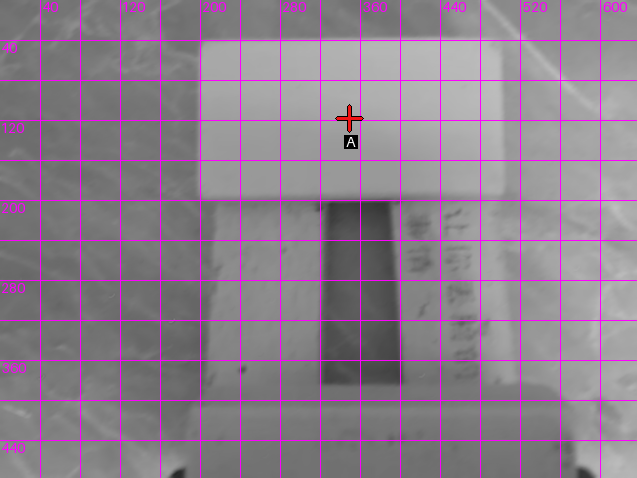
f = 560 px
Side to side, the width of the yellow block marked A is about 30 millimetres.
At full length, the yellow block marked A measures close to 60 millimetres.
